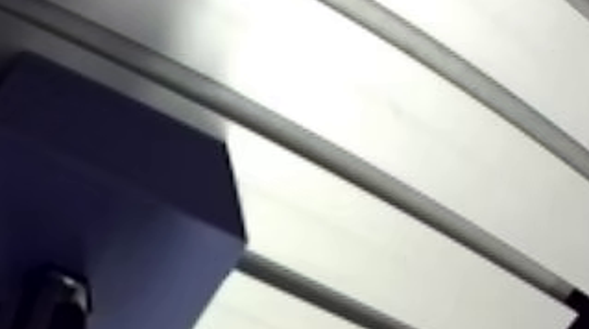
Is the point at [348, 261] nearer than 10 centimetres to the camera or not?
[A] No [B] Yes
[A] No
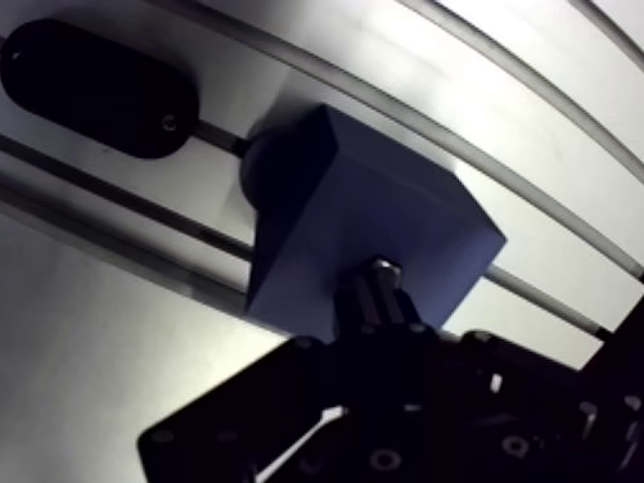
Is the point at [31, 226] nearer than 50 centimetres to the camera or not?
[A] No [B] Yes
[B] Yes
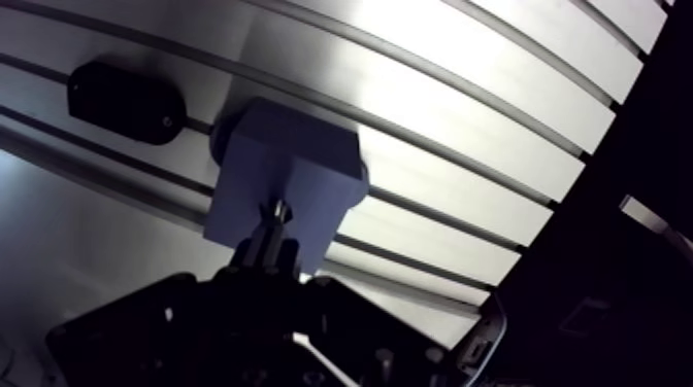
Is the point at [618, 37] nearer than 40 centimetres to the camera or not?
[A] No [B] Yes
[B] Yes
